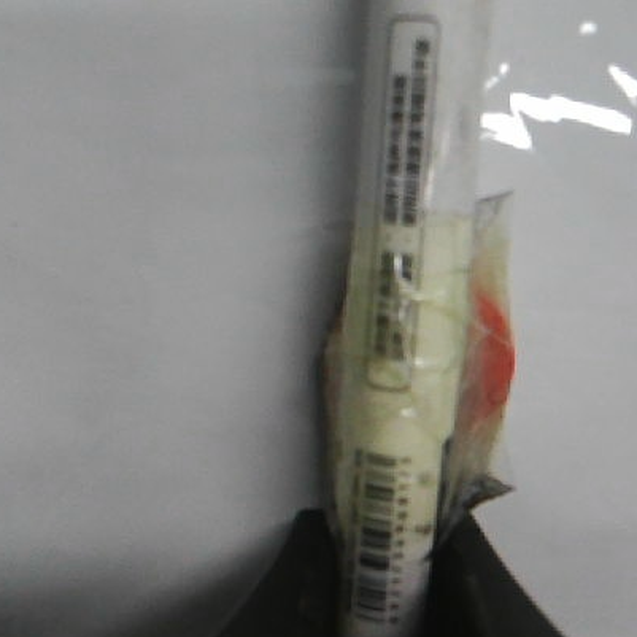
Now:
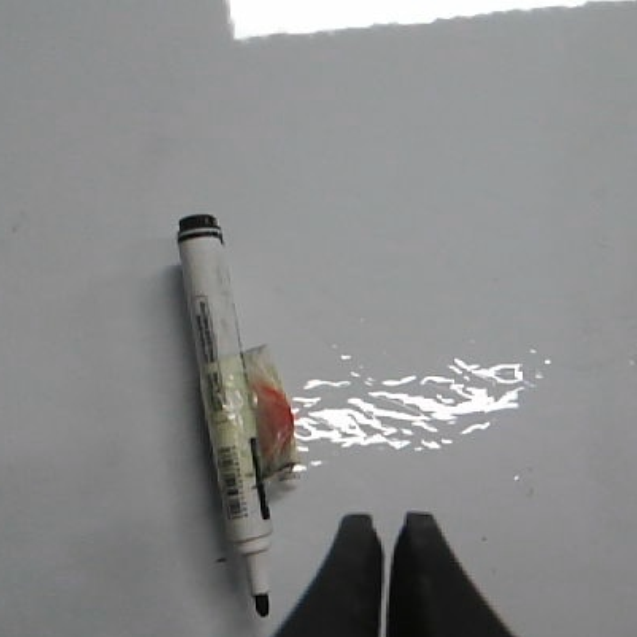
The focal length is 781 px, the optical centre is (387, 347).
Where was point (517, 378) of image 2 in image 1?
out of view
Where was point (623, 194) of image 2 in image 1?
out of view
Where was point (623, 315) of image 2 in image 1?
out of view
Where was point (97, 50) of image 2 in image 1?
out of view
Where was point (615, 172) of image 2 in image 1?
out of view
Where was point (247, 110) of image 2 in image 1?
out of view
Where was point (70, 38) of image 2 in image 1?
out of view
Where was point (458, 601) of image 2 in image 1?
on the gripper
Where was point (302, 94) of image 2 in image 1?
out of view
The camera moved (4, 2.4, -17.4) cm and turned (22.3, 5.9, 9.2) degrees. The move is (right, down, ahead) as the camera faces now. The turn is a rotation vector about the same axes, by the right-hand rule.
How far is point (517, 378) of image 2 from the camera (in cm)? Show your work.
Same point in image 1: out of view, so can't triangulate
Depth by eye ≈ 31.1 cm
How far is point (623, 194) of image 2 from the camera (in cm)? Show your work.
Same point in image 1: out of view, so can't triangulate
Depth by eye ≈ 32.8 cm
